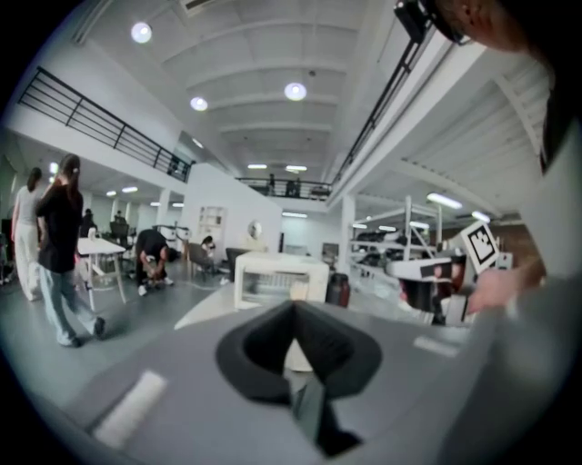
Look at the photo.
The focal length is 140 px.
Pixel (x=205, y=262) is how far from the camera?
2.43m
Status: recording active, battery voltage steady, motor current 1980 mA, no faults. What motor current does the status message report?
The reported motor current is 1980 mA.
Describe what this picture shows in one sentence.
A fisheye view from a gripper shows a large white workspace with a balcony, a white box-shaped appliance on a surface ahead, several people in the background, and a person at the right by a device with a black-and-white square marker.
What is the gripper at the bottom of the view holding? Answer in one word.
Nothing
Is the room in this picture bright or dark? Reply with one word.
Bright
